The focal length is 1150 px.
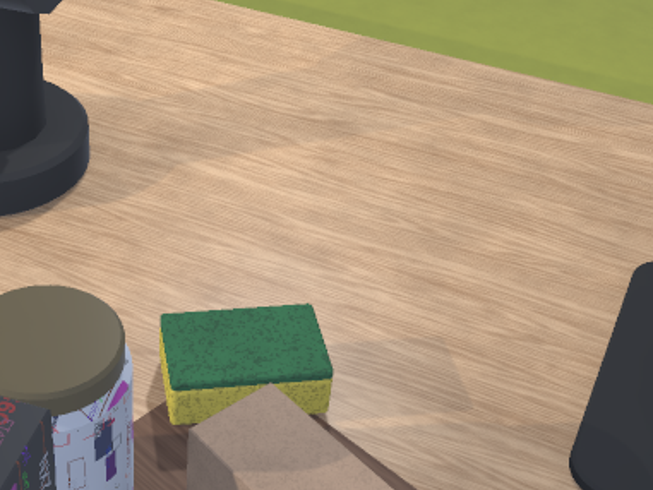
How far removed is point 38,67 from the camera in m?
0.765

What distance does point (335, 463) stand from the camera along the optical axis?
538 millimetres

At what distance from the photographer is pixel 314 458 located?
0.539 metres

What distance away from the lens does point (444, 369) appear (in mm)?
698

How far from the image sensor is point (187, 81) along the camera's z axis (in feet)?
3.059

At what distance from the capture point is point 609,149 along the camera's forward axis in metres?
0.906

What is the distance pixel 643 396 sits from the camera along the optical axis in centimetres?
68.3
